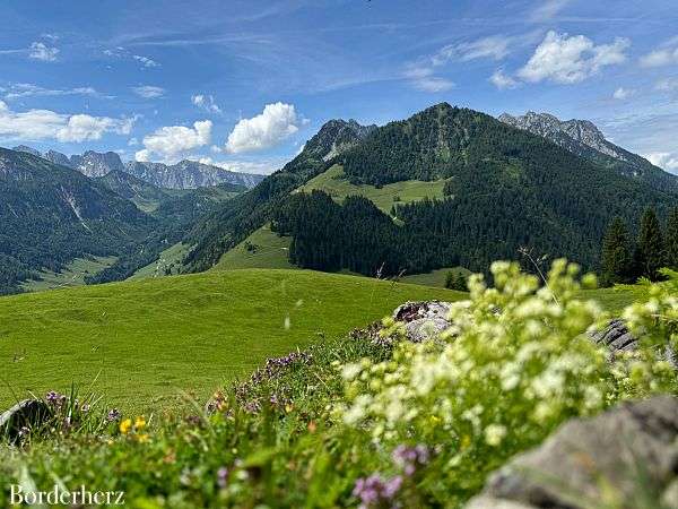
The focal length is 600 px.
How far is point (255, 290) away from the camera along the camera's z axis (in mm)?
70875

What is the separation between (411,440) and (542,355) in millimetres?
1858

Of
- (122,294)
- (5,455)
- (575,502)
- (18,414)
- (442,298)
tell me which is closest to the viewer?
(575,502)

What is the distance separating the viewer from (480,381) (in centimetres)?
462

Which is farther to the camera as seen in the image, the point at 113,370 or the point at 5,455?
the point at 113,370

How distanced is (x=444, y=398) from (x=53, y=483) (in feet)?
11.9

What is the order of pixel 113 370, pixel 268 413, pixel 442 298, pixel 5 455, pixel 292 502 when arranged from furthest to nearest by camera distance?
pixel 442 298 > pixel 113 370 > pixel 5 455 > pixel 268 413 > pixel 292 502

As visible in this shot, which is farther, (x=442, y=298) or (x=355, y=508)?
(x=442, y=298)

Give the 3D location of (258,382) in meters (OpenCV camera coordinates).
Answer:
(-2.91, 4.62, 21.50)

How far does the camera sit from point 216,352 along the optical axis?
4372 centimetres

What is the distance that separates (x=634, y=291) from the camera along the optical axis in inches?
472

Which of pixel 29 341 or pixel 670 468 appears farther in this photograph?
pixel 29 341

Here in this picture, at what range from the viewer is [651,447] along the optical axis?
11.9 ft

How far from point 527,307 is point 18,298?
232ft

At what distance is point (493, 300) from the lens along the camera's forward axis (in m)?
5.32

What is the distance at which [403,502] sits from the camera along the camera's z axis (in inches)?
174

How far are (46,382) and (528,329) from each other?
34.8m

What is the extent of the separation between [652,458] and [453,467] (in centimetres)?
169

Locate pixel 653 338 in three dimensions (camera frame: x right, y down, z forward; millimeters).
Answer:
(3077, 823, 5836)

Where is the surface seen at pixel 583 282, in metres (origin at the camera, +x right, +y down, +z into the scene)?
(1.86, 0.21, 4.53)

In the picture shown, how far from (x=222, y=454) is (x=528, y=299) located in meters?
3.05

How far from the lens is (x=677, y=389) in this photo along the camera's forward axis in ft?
26.2

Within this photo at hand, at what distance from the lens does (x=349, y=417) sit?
4.70 meters
